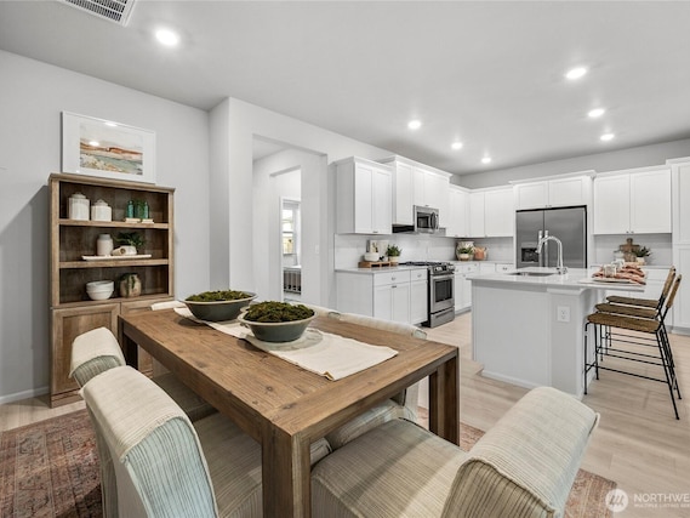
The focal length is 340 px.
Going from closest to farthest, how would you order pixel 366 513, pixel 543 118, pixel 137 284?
pixel 366 513 → pixel 137 284 → pixel 543 118

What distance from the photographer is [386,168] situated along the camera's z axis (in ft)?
15.9

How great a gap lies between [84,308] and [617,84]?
197 inches

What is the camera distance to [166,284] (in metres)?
3.12

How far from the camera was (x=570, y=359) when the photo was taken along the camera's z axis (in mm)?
2628

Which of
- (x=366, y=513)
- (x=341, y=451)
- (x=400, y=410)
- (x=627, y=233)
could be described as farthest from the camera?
(x=627, y=233)

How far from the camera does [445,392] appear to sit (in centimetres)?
129

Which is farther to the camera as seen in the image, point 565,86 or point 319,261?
point 319,261

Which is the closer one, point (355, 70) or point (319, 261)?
point (355, 70)

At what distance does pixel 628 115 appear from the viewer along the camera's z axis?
13.4 feet

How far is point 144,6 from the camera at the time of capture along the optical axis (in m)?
2.07

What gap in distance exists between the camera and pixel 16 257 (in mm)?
2484

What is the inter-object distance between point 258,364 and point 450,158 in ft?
18.4

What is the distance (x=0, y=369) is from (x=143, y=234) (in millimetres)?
1441

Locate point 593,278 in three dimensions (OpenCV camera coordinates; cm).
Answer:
(199, 16, 285)

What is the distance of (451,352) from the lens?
1.27 metres

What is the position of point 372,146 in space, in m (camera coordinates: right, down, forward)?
(0.40, -1.68, 5.10)

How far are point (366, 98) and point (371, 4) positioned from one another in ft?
4.41

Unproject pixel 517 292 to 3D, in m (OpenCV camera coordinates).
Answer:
(1.41, 0.28, 2.88)

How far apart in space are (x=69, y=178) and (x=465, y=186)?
675cm

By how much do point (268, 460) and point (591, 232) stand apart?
6.15 metres

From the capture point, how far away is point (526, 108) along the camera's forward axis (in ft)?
12.6

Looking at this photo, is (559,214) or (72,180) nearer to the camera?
(72,180)
